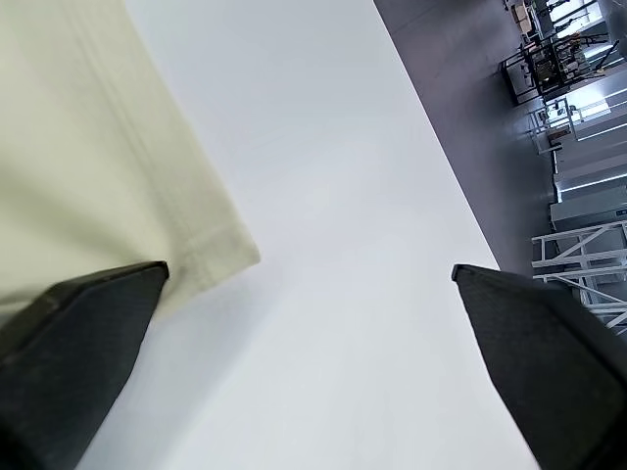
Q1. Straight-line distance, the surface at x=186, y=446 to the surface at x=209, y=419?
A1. 0.4 inches

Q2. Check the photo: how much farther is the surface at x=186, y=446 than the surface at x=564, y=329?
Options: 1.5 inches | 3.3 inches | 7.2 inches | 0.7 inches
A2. 1.5 inches

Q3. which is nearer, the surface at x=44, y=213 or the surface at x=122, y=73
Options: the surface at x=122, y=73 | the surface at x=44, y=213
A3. the surface at x=44, y=213

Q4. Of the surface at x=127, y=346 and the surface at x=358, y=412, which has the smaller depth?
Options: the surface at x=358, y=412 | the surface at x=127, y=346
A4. the surface at x=127, y=346

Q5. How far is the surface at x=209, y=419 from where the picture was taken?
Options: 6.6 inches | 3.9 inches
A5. 3.9 inches

